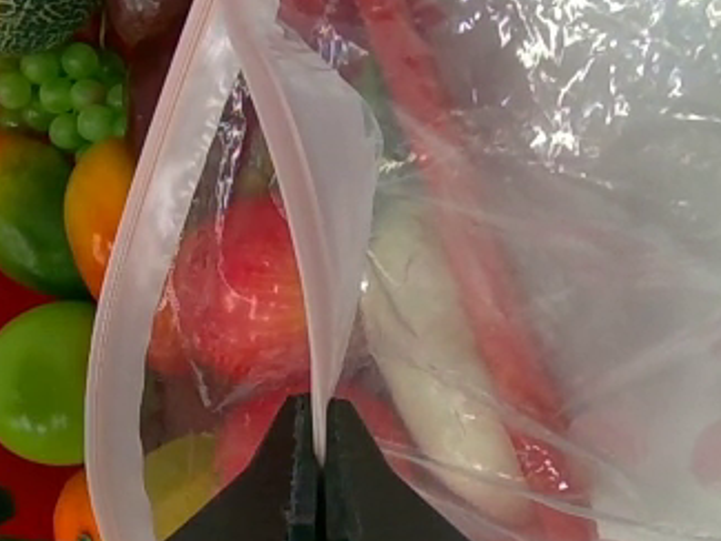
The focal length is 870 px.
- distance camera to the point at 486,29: 34.5cm
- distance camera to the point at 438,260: 32.4cm
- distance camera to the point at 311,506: 9.7cm
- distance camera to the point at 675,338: 31.7cm
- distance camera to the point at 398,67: 32.8cm
